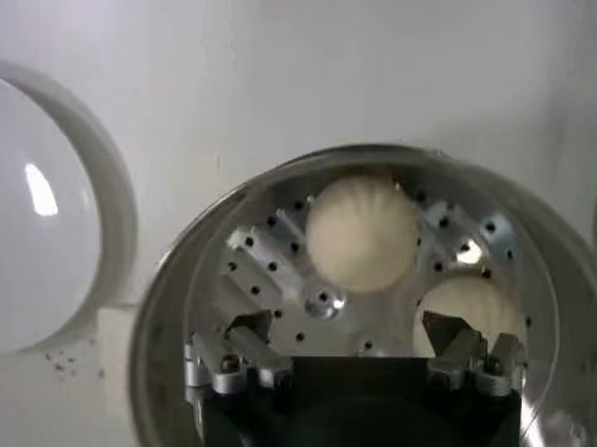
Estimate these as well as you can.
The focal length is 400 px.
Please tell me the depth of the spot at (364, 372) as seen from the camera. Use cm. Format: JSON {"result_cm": 15.2}
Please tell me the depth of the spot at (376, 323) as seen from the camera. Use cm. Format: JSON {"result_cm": 29.8}
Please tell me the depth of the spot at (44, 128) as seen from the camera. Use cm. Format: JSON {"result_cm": 43.2}
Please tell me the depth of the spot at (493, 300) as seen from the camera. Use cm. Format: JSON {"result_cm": 25.2}
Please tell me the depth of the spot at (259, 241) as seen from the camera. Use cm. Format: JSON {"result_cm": 29.7}
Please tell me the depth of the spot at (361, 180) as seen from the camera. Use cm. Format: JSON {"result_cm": 25.5}
